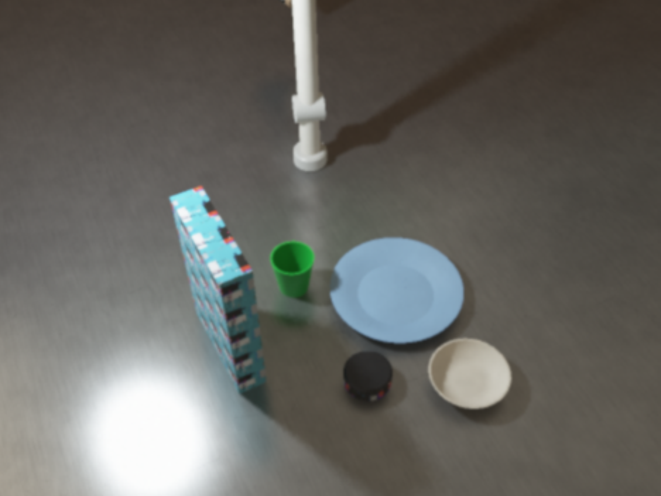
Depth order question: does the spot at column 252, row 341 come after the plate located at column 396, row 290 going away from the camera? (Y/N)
N.
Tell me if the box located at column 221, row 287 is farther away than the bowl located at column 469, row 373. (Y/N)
N.
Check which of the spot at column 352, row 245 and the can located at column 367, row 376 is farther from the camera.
spot at column 352, row 245
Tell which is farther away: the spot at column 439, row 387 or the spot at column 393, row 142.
spot at column 393, row 142
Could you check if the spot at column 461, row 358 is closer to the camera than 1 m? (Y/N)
N.
